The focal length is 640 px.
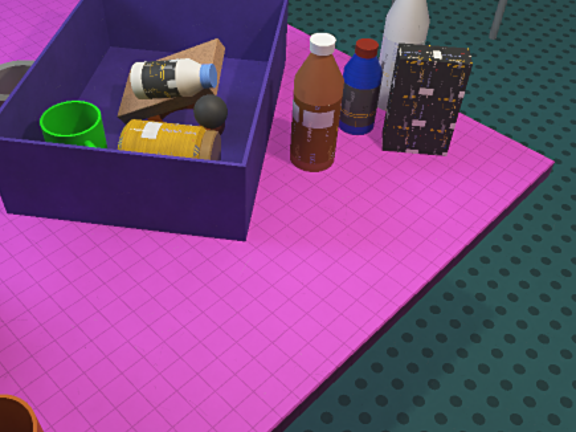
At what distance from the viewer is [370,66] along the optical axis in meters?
0.85

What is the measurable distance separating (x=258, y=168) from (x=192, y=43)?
0.33 metres

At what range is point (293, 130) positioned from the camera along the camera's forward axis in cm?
83.6

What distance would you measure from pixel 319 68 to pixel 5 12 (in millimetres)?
683

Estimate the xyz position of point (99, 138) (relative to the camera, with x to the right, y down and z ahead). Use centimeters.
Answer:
(-23.3, -9.6, 78.4)

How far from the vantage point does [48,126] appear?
2.593 feet

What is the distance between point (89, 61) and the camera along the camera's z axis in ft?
3.21

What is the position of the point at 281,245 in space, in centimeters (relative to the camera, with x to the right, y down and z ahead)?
(-0.8, 3.6, 76.7)

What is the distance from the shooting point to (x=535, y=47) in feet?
7.69

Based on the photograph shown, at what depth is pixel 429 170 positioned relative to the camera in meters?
0.88

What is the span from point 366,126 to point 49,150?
43.6 centimetres

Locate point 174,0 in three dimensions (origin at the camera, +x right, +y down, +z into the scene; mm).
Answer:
(-177, -335, 986)

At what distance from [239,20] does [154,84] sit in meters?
0.26

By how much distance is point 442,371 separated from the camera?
4.516ft

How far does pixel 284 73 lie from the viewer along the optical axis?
1.03 metres

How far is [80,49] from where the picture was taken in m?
0.94
